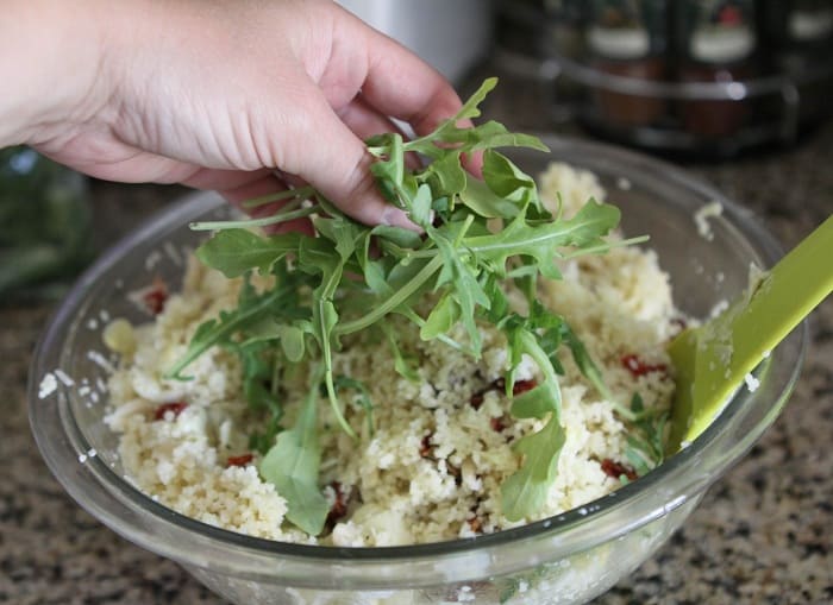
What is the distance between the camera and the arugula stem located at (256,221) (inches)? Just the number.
22
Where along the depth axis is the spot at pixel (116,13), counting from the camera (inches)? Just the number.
20
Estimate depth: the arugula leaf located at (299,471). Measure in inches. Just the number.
22
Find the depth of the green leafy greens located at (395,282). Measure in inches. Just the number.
21
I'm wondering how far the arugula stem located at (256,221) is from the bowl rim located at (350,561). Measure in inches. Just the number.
5
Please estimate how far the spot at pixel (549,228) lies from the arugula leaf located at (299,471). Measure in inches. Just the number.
5
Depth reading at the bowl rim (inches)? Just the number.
19
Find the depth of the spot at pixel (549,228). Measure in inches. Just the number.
21
